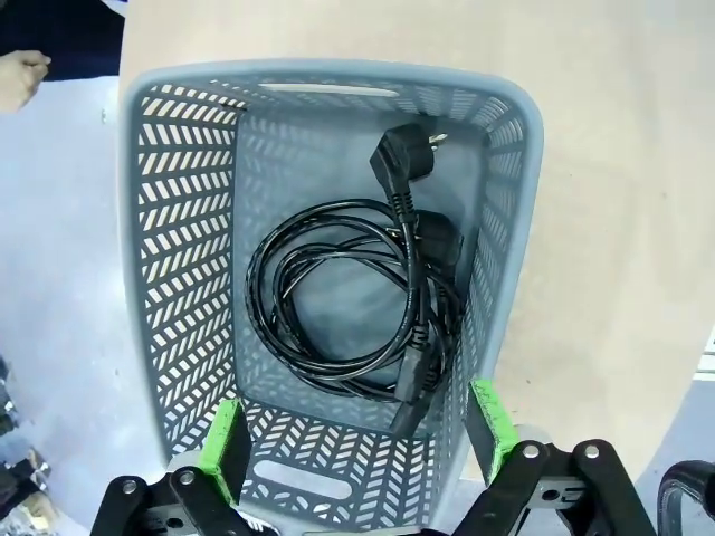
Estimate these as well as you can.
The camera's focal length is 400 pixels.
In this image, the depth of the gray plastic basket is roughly 28.6 centimetres.
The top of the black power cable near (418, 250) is 4.3 centimetres above the tabletop.
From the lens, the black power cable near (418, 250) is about 27.3 centimetres away.
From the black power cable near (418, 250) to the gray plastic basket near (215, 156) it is 16.7 centimetres.
